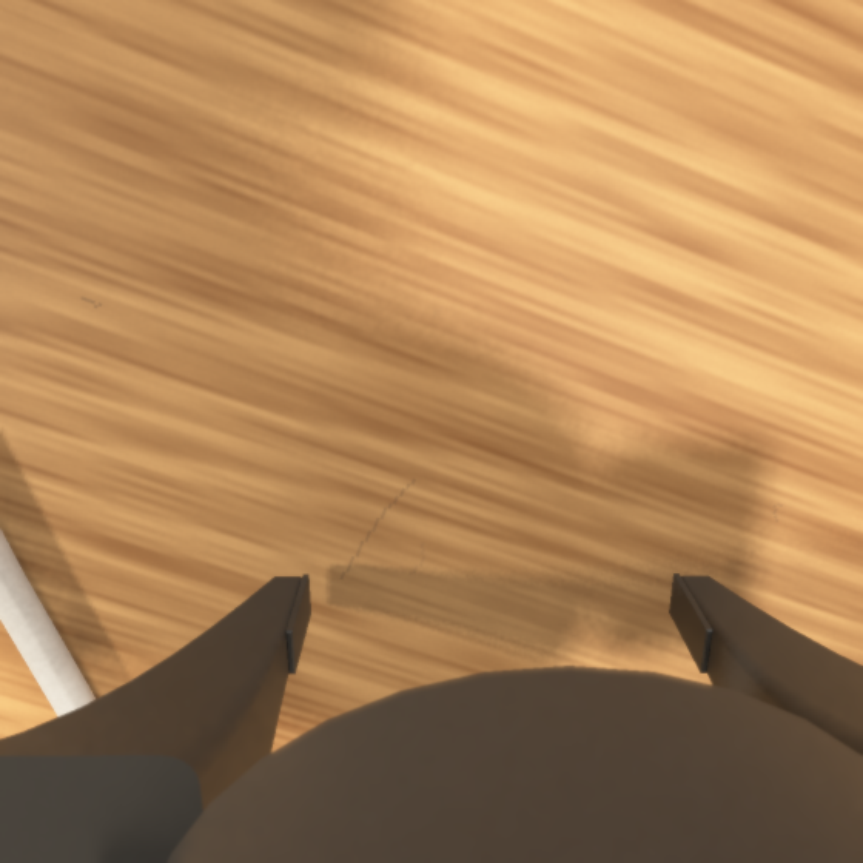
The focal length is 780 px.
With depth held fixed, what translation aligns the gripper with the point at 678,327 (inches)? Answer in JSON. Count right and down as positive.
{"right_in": 1.2, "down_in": -1.8}
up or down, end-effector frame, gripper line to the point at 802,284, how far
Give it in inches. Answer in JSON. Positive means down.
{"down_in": -2.0}
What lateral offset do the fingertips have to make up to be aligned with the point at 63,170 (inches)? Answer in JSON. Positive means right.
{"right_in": -2.6}
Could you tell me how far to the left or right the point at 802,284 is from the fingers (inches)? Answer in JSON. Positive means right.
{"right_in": 2.0}
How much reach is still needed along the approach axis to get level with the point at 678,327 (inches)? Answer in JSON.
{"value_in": 0.3}
